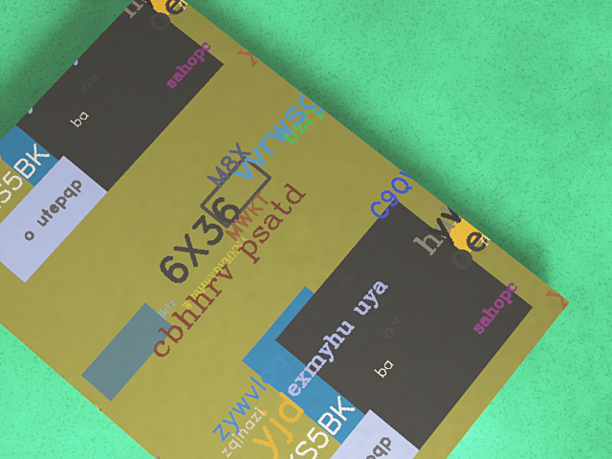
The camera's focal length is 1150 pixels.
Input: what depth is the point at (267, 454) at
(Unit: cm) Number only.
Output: 45.4
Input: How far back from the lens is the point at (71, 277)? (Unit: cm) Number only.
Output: 47.2
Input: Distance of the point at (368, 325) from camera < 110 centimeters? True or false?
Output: True
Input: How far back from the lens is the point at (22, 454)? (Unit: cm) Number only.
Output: 47.2
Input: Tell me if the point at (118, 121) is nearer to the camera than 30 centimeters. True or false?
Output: False
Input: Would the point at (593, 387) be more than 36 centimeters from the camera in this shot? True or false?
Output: True
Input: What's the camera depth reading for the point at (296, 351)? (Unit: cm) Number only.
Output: 46.5
